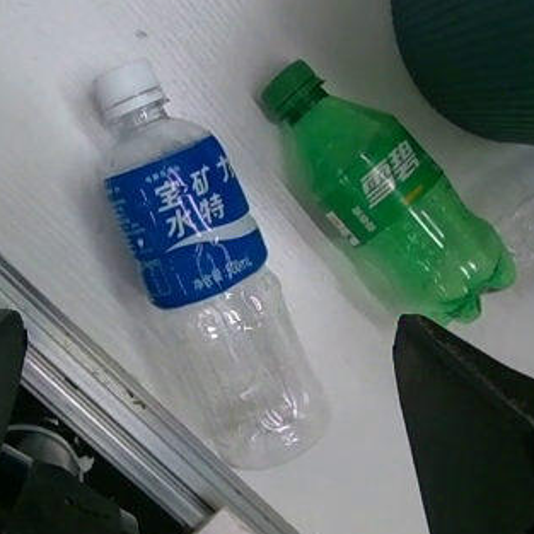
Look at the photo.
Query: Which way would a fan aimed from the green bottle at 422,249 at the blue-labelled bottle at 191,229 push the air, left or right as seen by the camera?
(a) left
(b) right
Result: a
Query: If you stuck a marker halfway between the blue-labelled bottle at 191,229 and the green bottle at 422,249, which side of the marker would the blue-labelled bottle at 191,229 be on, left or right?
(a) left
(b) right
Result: a
